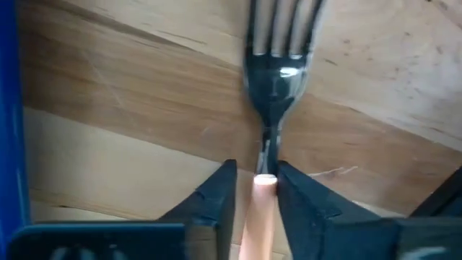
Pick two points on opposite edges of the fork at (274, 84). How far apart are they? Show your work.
Actual size ≈ 2.3 cm
Edge pixels: (244, 81), (305, 88)
Apparent size = √((305 − 244)² + (88 − 81)²) = 61 px
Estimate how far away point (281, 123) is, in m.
0.09
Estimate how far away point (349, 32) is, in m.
0.08
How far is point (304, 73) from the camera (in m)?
0.08
